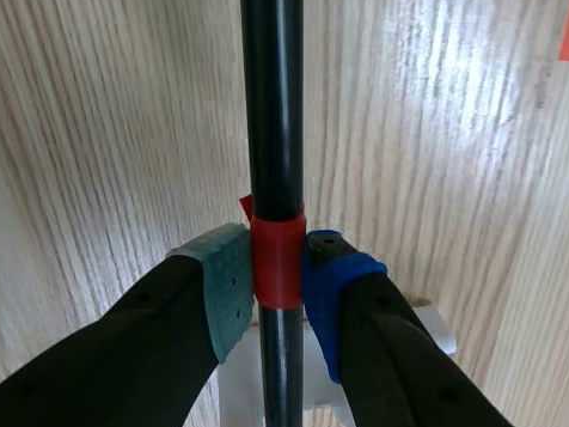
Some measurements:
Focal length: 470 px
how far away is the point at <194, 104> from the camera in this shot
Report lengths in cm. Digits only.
13.3
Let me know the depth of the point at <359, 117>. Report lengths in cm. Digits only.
14.0
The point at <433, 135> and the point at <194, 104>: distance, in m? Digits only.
0.073
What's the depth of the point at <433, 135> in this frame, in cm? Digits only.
14.5
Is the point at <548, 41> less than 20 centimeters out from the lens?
yes
